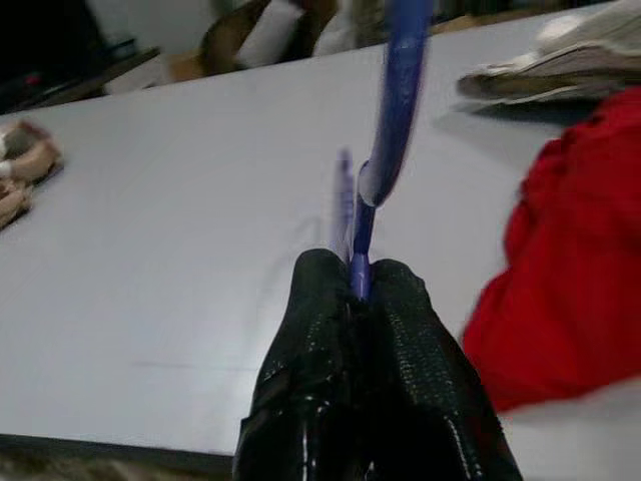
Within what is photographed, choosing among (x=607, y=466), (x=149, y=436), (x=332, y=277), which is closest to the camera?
(x=332, y=277)

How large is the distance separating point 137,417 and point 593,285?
240mm

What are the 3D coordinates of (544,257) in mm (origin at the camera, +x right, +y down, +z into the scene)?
(114, 11, 205)

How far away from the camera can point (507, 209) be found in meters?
0.278

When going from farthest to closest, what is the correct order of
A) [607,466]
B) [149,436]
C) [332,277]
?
[149,436], [607,466], [332,277]

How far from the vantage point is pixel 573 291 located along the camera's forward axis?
19.0cm

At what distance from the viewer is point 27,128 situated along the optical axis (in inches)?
20.91

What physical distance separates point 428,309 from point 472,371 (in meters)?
0.015

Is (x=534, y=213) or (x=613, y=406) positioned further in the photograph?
(x=534, y=213)

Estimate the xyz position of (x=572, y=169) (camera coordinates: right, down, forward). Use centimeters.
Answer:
(14.0, -3.7, 22.4)

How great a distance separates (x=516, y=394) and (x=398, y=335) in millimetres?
134

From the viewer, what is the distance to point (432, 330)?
6.9 centimetres

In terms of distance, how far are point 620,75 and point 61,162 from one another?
2.207 ft

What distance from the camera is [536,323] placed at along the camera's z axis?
186 mm

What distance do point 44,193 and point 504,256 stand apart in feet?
1.767

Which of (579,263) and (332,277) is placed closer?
(332,277)

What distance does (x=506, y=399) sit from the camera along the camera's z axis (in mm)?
171

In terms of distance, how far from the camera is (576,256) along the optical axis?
198 millimetres

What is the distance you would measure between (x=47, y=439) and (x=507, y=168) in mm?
354

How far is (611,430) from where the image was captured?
15.7cm

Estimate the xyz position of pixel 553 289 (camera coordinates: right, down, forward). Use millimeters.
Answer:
(112, 26, 194)

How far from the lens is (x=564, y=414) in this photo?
0.165 m
